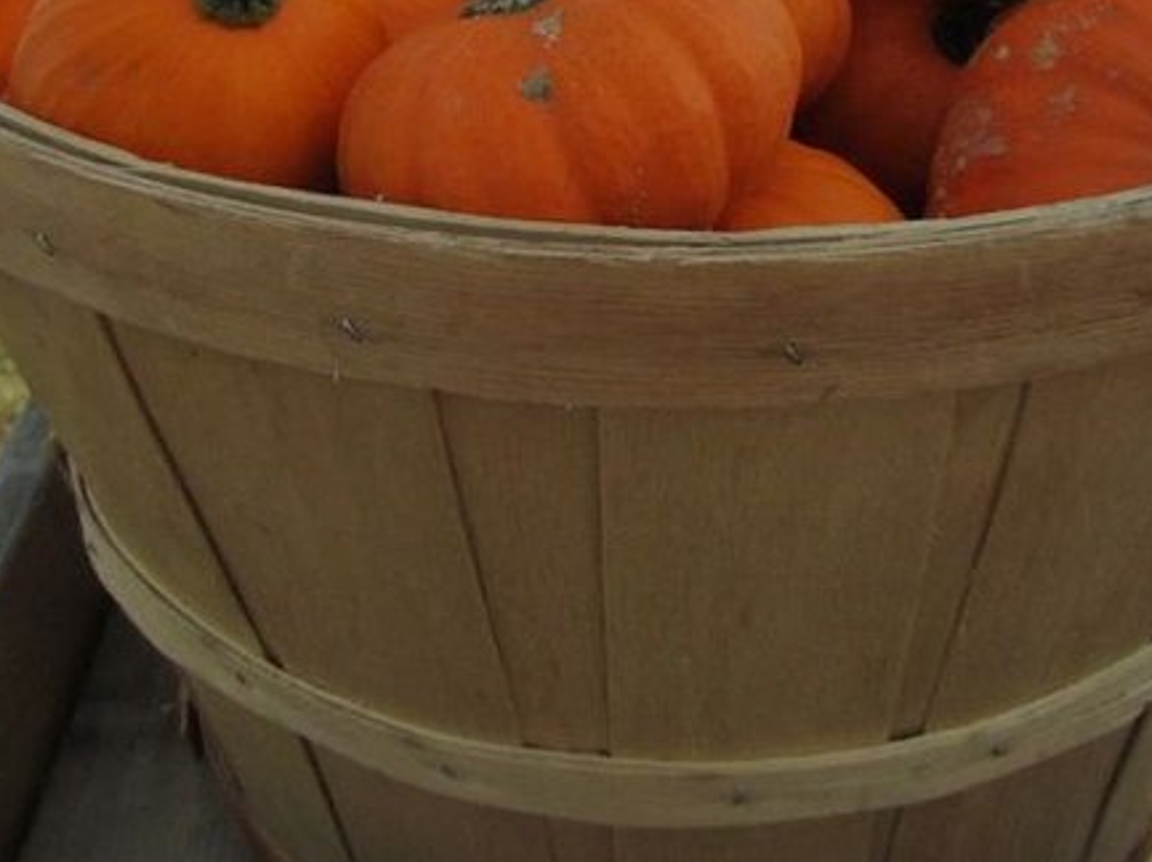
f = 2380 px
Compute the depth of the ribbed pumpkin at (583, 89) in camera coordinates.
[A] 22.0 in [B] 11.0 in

A

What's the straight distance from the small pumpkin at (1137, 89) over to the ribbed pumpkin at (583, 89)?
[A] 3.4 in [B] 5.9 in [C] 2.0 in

B

